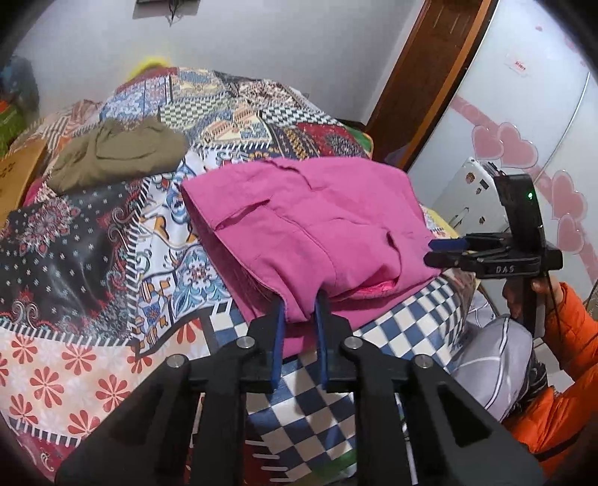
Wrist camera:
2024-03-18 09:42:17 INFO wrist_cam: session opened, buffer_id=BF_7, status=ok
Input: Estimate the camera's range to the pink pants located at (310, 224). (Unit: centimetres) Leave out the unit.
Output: 16.6
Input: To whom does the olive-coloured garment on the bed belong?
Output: The photograph does not show who owns the olive-coloured garment, so this cannot be determined.
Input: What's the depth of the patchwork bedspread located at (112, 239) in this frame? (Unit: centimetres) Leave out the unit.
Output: 19.0
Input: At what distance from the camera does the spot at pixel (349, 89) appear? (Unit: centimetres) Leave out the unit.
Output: 186.0
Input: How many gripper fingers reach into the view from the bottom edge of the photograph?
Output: Two gripper fingers.
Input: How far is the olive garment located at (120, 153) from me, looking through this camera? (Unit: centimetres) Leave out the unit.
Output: 27.1
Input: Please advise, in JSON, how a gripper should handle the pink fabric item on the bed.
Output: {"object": "pink fabric item", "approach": "from above or along a folded edge", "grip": "pinch several layers together gently", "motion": "lift slowly to keep the folds in place", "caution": "avoid catching the bedspread underneath"}
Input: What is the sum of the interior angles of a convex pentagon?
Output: The interior angles of a convex pentagon sum to 540 degrees.
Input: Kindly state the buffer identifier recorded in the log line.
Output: The recorded buffer identifier is BF_7.
